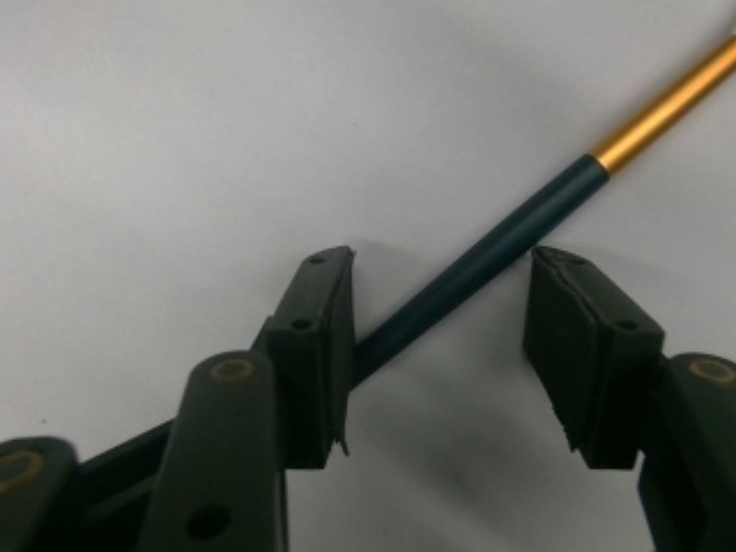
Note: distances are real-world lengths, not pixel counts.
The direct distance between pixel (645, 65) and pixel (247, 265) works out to 95 mm.
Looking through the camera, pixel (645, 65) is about 100 mm away.
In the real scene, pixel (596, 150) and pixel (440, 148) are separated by 32 mm, point to point.
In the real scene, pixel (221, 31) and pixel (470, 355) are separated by 88 mm, point to point.
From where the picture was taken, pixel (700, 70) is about 95 mm away.
